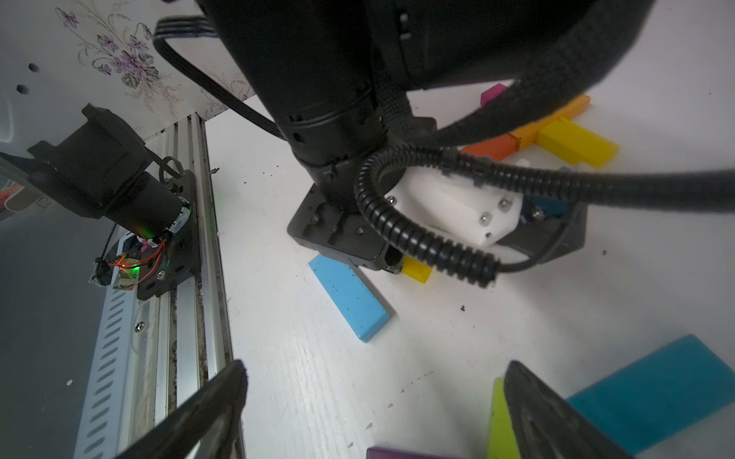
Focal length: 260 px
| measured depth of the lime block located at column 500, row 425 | 149 millimetres |
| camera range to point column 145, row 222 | 299 millimetres |
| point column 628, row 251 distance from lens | 194 millimetres |
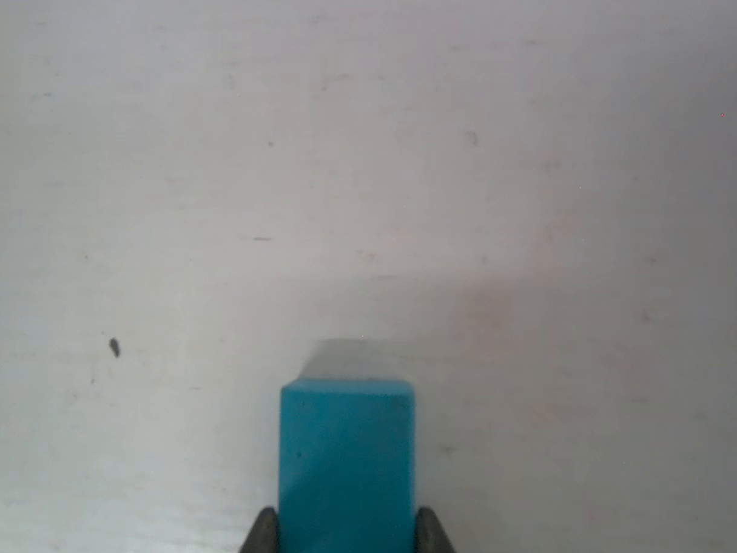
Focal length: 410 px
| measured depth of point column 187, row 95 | 106 millimetres |
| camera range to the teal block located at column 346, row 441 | 83 millimetres |
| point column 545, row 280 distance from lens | 100 millimetres |
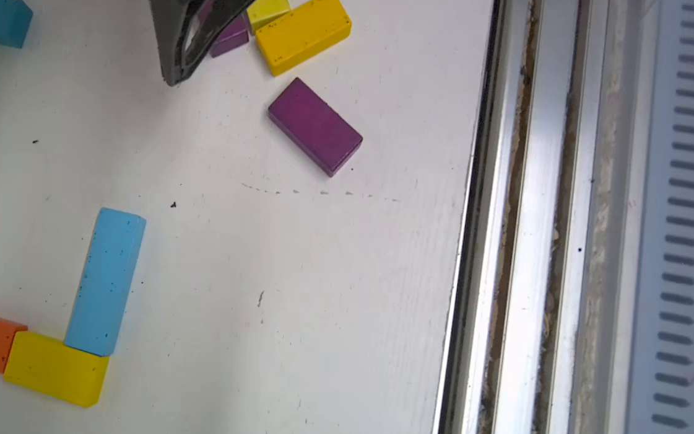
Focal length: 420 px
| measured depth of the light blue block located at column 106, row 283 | 238 millimetres |
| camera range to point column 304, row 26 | 289 millimetres |
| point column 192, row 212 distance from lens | 268 millimetres |
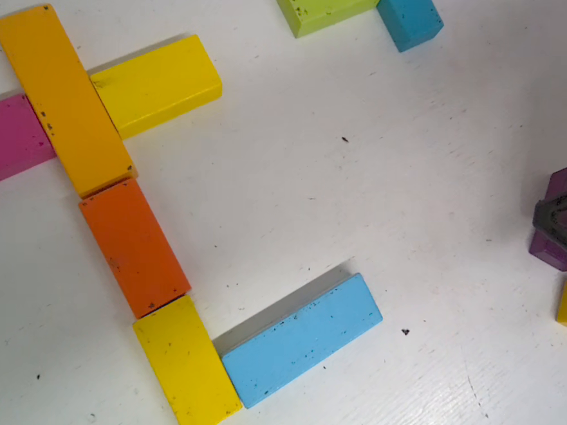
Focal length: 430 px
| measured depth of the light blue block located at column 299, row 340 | 223 millimetres |
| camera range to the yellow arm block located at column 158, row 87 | 240 millimetres |
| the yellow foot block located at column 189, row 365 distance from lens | 211 millimetres |
